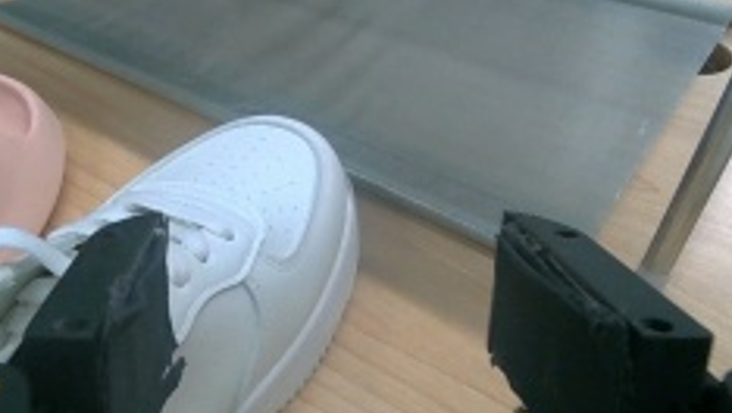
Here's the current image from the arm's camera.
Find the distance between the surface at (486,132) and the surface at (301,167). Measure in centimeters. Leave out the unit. 14.0
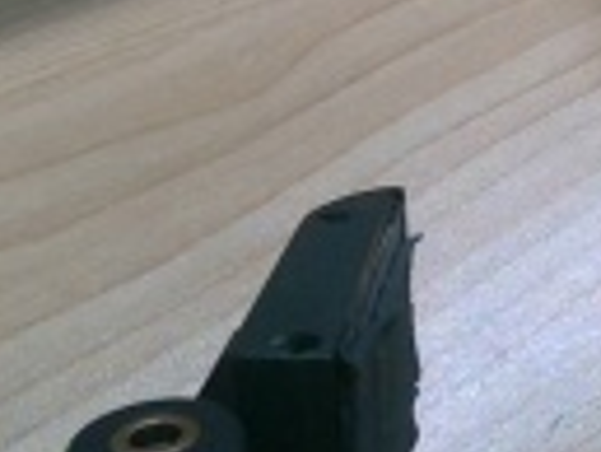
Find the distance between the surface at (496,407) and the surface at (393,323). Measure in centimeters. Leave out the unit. 7.0
